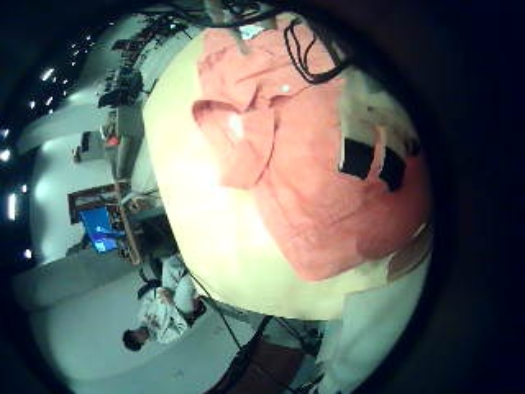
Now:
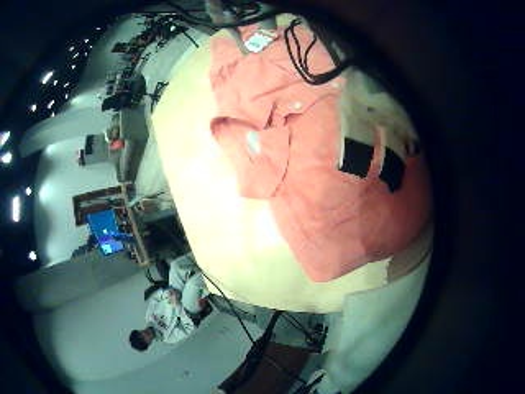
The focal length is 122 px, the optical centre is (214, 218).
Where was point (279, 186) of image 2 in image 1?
[263, 173]
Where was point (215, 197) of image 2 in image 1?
[199, 190]
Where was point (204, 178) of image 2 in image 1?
[187, 170]
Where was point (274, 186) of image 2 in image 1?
[257, 173]
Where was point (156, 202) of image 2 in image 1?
[150, 200]
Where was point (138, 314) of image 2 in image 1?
[132, 313]
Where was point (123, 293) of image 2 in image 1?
[117, 292]
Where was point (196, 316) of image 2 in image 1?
[189, 315]
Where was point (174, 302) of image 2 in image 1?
[167, 302]
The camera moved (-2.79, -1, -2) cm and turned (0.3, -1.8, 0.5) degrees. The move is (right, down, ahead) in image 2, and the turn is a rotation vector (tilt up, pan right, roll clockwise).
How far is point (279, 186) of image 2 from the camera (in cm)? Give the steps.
In image 1: (263, 173)
Lens distortion: too large to triangulate
Estimated depth ≈ 16.6 cm
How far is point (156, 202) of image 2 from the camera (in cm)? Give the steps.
In image 1: (150, 200)
Lens distortion: small
Corrected for the turn = (150, 200) rotated by (-0.3, 1.8, -0.5) degrees = (155, 201)
Shift in x = 155 - 156 = -1 px, too small to triangulate
Estimated depth ≈ 241.3 cm
